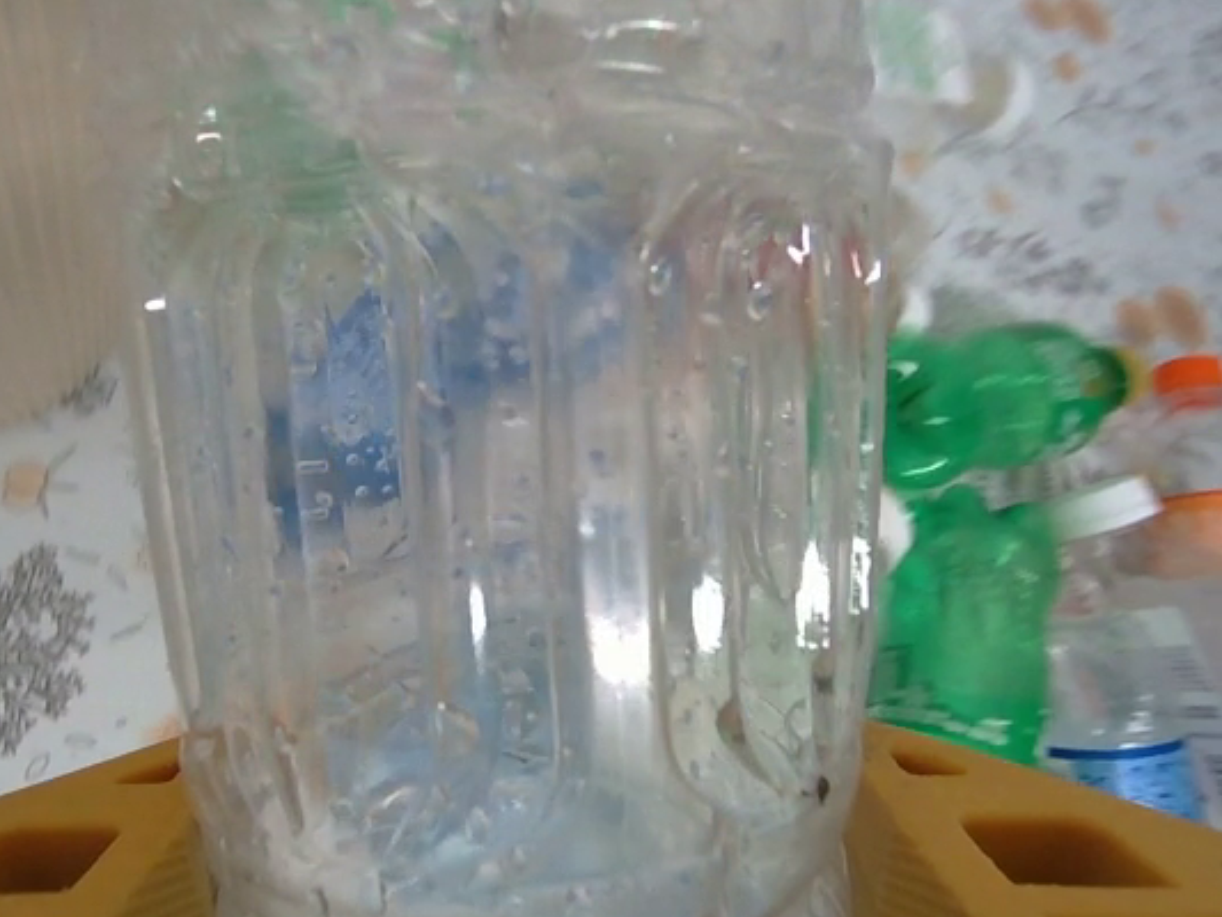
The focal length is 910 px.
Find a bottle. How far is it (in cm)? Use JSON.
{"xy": [1000, 397], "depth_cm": 35.3}
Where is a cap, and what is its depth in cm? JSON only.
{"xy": [1117, 503], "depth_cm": 37.0}
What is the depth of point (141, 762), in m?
0.083
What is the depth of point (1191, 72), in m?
0.583
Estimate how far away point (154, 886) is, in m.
0.067
